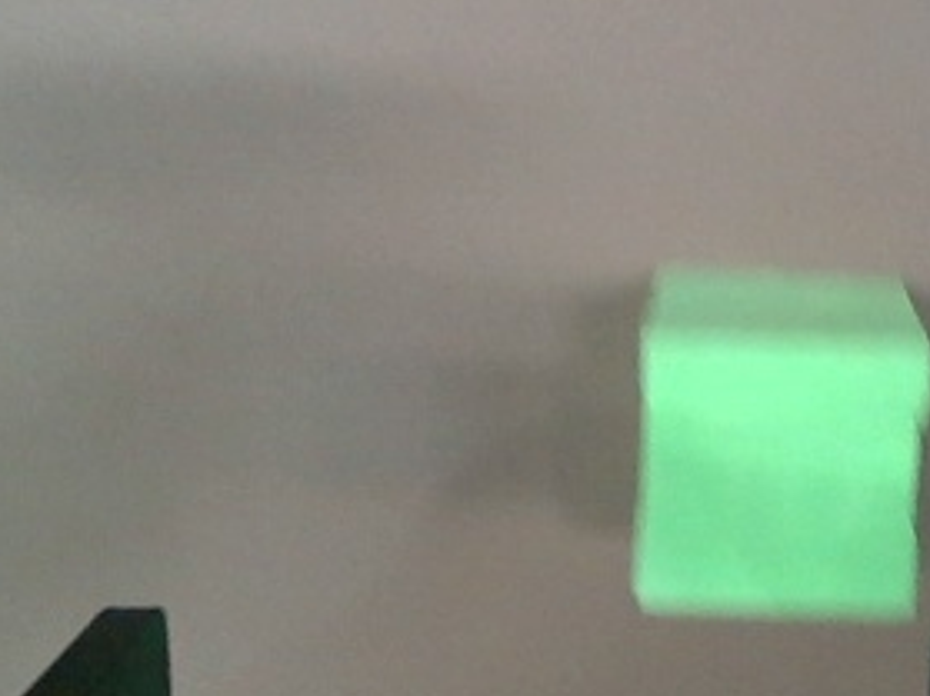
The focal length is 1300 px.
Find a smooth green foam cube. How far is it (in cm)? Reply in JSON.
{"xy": [781, 381], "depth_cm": 26.6}
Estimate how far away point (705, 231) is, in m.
0.320
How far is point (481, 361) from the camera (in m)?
0.337
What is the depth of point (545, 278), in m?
0.328
